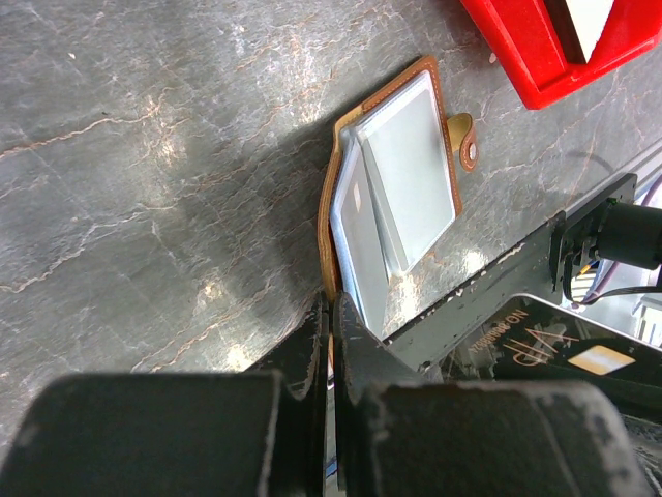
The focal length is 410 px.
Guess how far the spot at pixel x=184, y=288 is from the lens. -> Roughly 16.3 cm
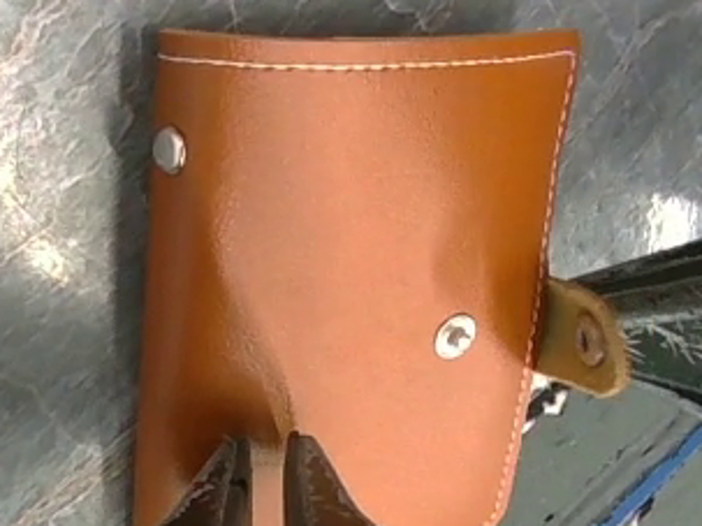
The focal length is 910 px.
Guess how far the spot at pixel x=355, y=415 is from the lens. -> Roughly 15.7 cm
